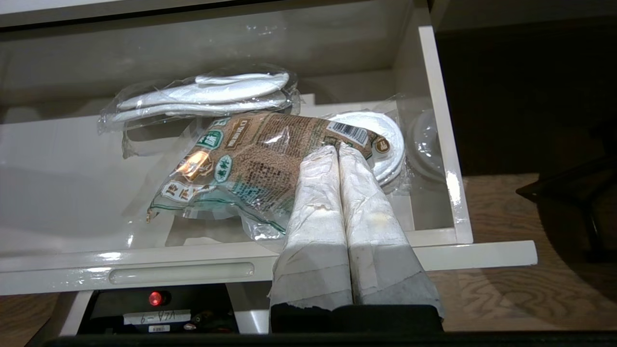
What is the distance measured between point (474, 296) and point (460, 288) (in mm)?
37

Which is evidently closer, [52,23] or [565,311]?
[52,23]

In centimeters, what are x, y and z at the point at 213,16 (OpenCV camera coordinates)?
(-10.9, -18.3, 35.1)

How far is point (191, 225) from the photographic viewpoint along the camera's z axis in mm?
464

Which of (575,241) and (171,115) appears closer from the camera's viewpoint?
(171,115)

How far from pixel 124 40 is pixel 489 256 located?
1.514 feet

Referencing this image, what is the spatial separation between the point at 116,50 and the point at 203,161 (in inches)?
7.60

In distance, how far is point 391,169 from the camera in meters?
0.415

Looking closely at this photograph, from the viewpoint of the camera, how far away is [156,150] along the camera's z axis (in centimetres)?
49.9

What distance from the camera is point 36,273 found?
289mm

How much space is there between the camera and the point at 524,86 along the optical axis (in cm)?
90.7

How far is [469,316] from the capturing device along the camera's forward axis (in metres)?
0.767

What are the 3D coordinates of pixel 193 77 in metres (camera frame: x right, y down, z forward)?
(-0.176, -0.151, 0.467)

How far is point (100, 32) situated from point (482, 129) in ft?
2.984

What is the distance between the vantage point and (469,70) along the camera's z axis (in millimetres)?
934

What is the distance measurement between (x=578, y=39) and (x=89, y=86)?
4.275 ft

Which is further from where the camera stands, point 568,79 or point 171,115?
point 568,79

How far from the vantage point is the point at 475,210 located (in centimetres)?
83.3

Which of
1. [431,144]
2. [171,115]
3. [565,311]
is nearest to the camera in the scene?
[431,144]

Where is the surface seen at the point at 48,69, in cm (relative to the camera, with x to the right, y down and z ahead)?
(-37.3, -15.4, 43.7)

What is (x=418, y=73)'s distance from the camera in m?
0.350

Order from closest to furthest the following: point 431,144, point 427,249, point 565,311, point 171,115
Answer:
point 427,249 < point 431,144 < point 171,115 < point 565,311

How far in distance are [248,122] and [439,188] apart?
241 millimetres
